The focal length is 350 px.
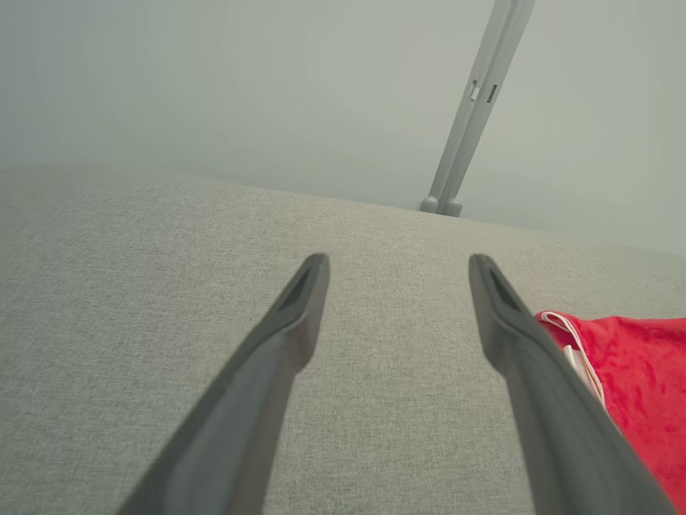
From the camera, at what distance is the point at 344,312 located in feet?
0.940

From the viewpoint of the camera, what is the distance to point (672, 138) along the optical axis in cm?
66.9

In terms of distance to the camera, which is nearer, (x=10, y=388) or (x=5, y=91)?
(x=10, y=388)

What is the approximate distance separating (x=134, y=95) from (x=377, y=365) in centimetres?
61.1

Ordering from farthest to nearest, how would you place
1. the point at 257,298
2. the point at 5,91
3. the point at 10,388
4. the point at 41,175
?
1. the point at 5,91
2. the point at 41,175
3. the point at 257,298
4. the point at 10,388

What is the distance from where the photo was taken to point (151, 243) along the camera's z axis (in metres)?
0.316

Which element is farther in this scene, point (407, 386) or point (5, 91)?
point (5, 91)

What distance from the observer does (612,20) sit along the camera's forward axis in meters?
0.534

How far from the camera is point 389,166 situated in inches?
28.14

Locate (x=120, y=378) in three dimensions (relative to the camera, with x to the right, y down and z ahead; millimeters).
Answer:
(-130, 72, 222)

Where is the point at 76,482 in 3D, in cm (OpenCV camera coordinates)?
(-12.9, 10.9, 18.2)

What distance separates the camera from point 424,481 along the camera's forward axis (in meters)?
0.200

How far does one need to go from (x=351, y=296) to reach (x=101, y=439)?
18.1 cm

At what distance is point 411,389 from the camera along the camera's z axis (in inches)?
9.53

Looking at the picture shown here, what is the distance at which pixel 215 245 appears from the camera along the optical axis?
32.7 cm

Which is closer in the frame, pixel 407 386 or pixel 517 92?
pixel 407 386

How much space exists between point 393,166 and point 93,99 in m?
0.527

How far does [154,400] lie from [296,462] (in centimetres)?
9.0

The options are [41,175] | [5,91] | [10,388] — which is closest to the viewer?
[10,388]

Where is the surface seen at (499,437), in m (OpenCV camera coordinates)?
(0.104, 0.121, 0.224)

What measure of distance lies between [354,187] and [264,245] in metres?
0.444

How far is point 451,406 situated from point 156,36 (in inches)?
25.15

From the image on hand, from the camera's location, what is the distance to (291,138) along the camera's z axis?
668 millimetres
